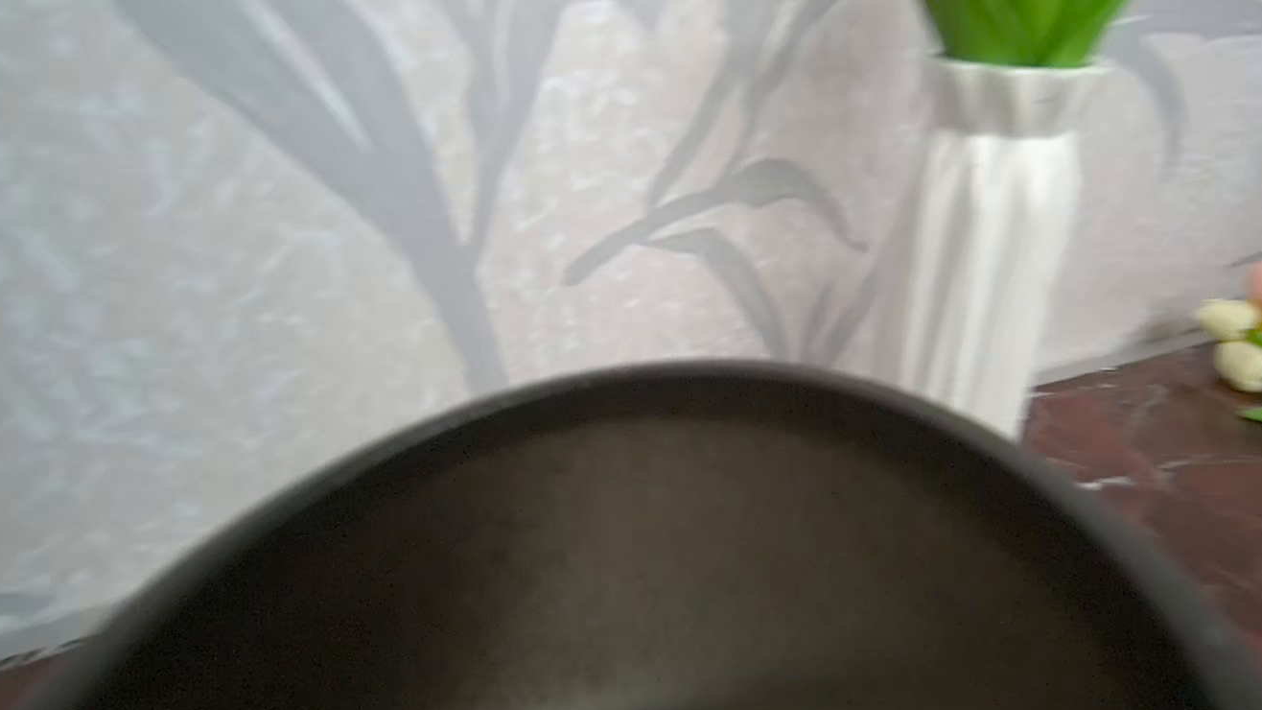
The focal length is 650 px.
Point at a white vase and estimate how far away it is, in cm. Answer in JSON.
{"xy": [976, 260], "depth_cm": 27.8}
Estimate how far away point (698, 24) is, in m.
0.352
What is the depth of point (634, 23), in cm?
33.9
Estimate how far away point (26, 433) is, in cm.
31.7
